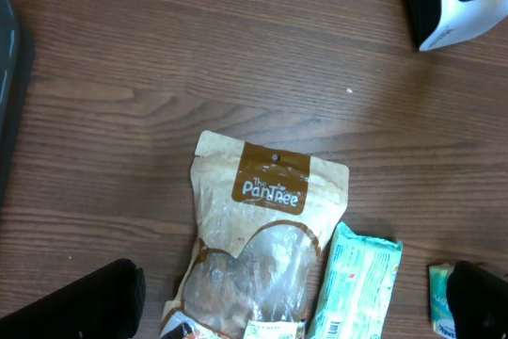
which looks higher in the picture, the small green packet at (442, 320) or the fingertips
the fingertips

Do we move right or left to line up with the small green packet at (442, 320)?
right

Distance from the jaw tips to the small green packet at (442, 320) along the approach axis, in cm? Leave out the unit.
15.1

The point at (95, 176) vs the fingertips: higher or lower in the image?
higher

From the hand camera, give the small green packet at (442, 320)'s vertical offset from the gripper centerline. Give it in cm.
down by 21.6

